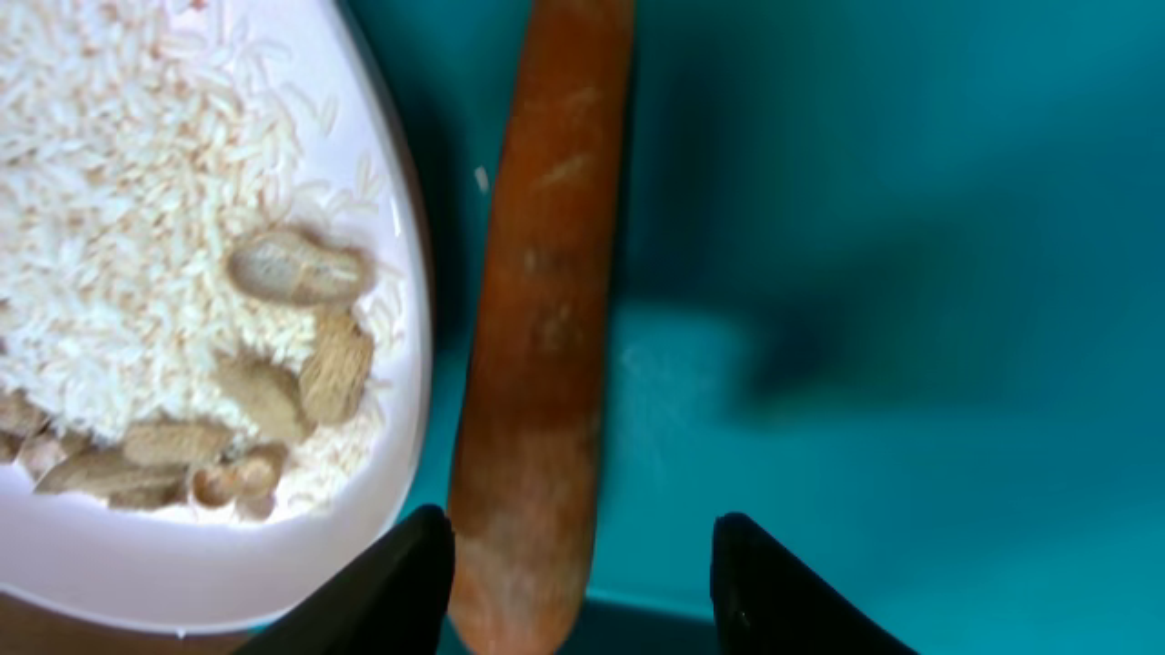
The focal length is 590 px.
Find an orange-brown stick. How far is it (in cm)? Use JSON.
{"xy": [539, 346], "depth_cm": 9.1}
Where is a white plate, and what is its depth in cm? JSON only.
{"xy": [397, 366], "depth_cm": 11.5}
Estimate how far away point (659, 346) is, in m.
0.111
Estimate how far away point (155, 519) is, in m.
0.152
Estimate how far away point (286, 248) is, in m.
0.108
